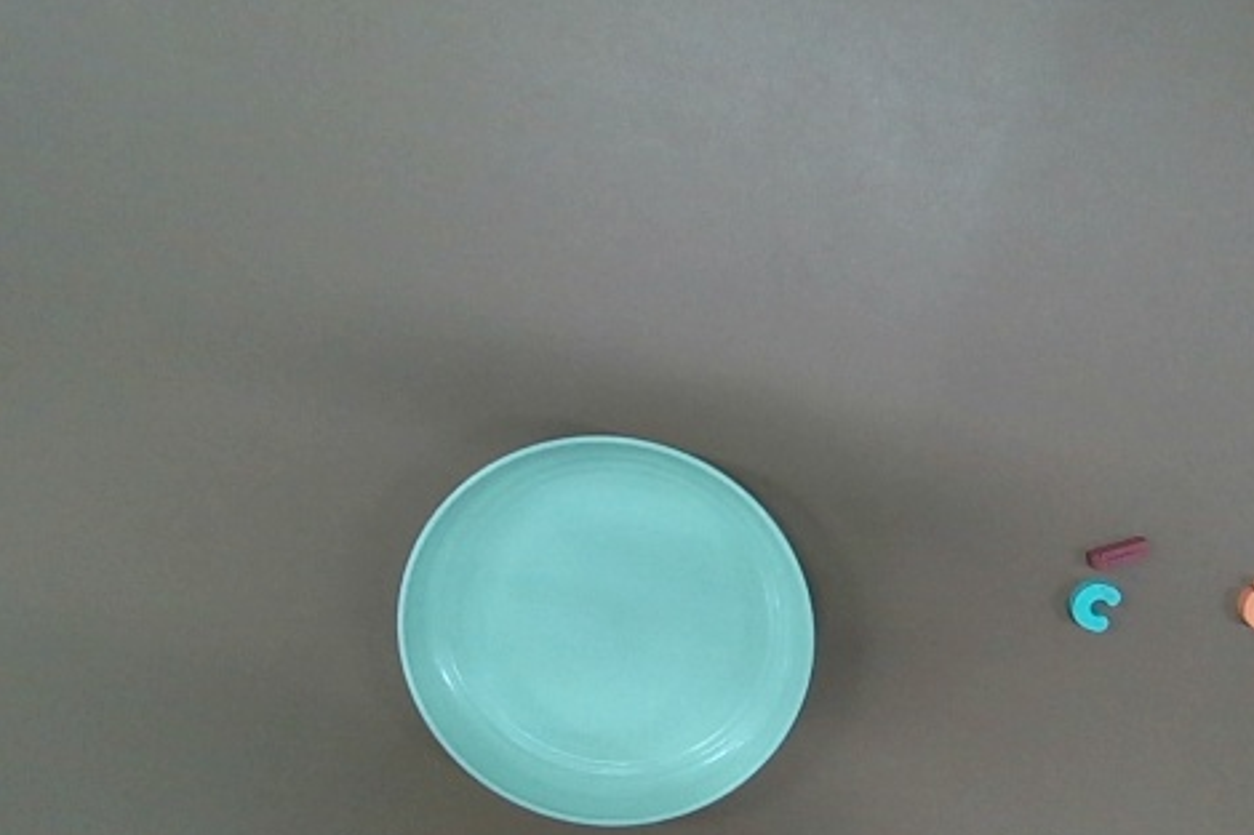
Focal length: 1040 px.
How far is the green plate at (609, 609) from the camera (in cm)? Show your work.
Physical size ≈ 19.7 cm
Opposite edges: (398, 632), (812, 632)
Size in pixels = 812 - 398 = 414 px
Distance from the camera = focal length × physical size / size in pixels = 1040 × 19.7 / 414 = 49.5 cm
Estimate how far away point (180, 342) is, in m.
0.482
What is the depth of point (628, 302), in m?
0.479
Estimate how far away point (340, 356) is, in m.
0.484
